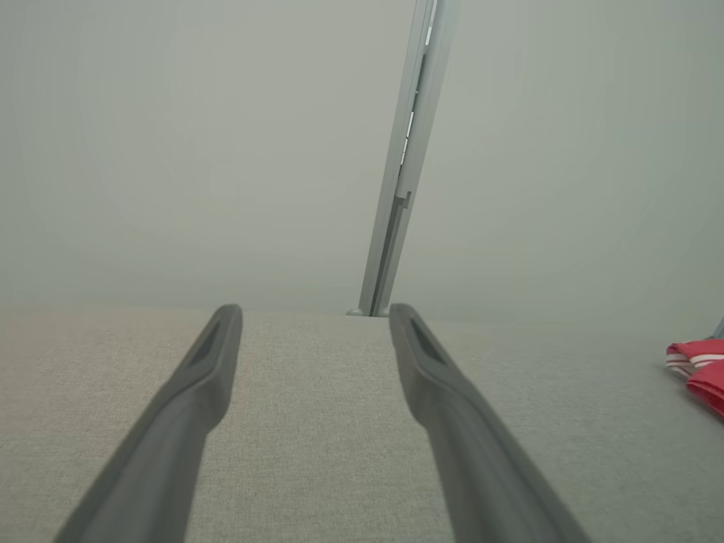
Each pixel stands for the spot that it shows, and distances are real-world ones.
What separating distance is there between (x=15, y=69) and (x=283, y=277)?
554 mm

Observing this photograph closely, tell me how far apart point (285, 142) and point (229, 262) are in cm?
25.1

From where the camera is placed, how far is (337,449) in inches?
10.87

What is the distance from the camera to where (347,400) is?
1.075 ft

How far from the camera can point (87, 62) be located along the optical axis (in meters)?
0.51

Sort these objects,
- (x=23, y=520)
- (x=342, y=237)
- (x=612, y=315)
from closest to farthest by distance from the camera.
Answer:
(x=23, y=520) < (x=342, y=237) < (x=612, y=315)

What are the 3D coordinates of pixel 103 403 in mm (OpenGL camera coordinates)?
(-205, -106, -274)

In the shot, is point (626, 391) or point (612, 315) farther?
point (612, 315)

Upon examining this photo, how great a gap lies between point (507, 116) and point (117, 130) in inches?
27.12

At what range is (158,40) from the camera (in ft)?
1.70

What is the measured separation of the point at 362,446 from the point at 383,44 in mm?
598

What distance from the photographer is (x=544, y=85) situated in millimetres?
695

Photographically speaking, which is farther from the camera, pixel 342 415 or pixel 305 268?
pixel 305 268

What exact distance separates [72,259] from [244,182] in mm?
354

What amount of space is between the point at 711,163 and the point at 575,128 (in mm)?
351

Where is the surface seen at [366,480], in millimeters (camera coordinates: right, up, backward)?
(2, -143, -256)

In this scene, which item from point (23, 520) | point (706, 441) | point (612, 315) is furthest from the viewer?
point (612, 315)

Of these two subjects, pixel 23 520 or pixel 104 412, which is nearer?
pixel 23 520

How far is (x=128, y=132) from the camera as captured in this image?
56.7 centimetres

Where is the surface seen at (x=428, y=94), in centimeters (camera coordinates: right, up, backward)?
(11.6, 31.0, -65.7)

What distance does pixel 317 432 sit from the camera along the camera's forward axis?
28.6cm

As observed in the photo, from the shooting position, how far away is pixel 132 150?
0.58m

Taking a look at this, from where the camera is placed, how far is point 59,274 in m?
0.63
